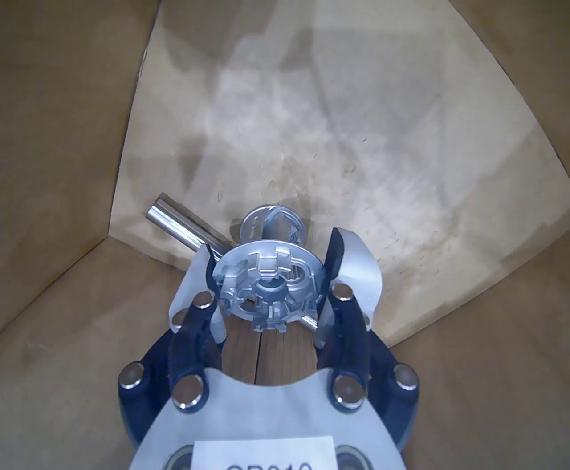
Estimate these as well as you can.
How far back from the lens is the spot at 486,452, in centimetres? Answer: roughly 12.7 centimetres
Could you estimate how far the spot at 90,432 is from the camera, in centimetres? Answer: roughly 9.4 centimetres
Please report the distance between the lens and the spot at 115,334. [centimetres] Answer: roughly 12.7 centimetres
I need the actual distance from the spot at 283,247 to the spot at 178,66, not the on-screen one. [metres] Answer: roughly 0.107 metres
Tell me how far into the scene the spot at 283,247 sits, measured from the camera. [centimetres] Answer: roughly 9.6 centimetres
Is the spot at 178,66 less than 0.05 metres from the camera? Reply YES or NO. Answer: NO
